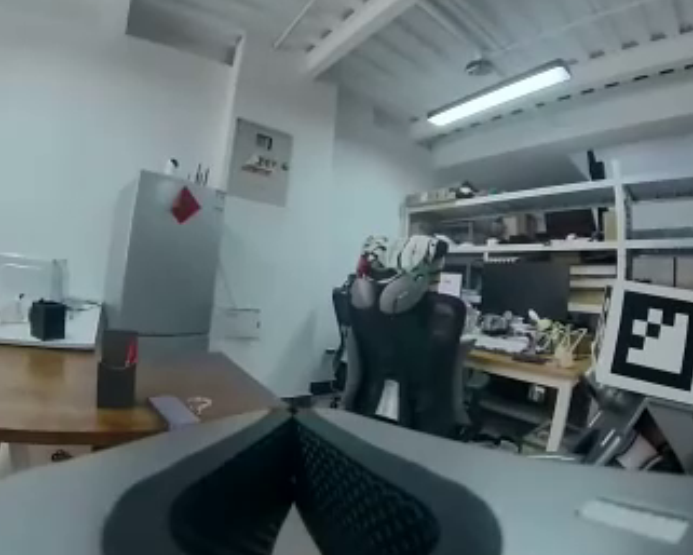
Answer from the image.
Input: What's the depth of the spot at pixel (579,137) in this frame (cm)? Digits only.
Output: 275.0
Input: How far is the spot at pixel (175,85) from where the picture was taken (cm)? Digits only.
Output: 194.3
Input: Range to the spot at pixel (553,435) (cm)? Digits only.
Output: 131.5
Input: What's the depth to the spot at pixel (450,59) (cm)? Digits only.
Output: 244.4
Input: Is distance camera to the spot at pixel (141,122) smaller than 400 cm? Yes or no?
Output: Yes
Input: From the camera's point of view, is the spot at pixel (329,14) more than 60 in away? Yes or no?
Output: Yes
